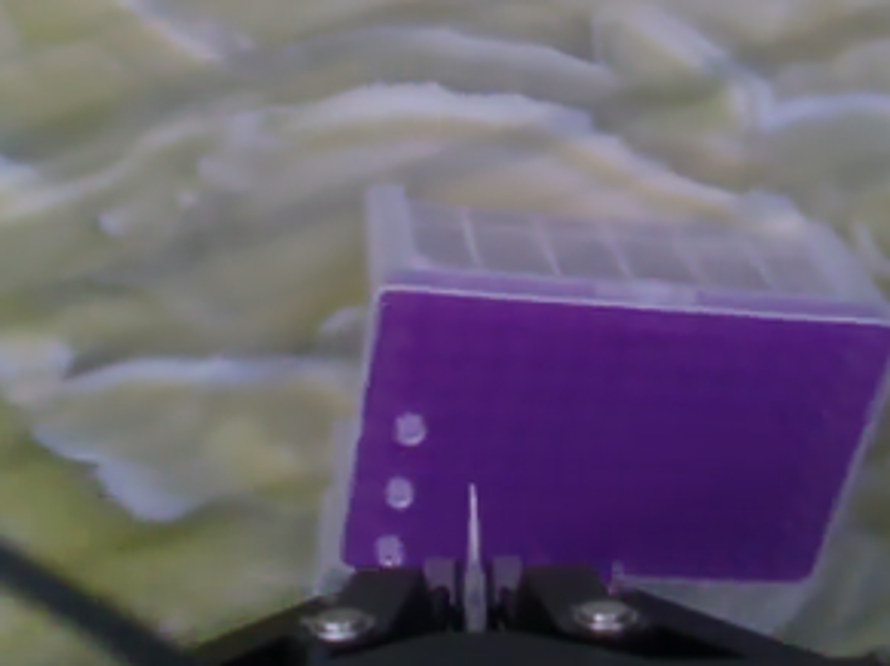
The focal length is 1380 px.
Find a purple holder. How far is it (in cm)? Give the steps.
Location: (643, 404)
Endpoints: (367, 378), (873, 423)
Apparent size = √((873 − 367)² + (423 − 378)²) = 508 px
Real size ≈ 11.9 cm
Depth = focal length × real size ÷ apparent size = 1380 × 11.9 ÷ 508 = 32.3 cm
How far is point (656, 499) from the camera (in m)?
0.328
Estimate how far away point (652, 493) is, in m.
0.327
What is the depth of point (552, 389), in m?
0.307
